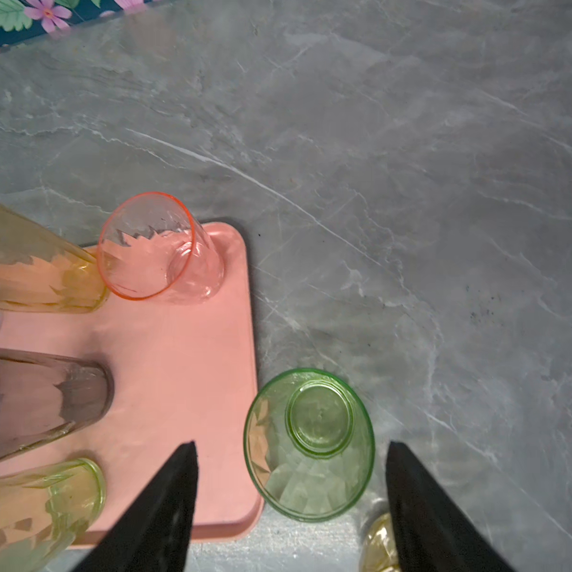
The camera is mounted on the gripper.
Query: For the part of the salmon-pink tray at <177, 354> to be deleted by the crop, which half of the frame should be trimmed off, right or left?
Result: left
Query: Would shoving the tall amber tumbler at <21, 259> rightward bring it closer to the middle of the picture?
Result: yes
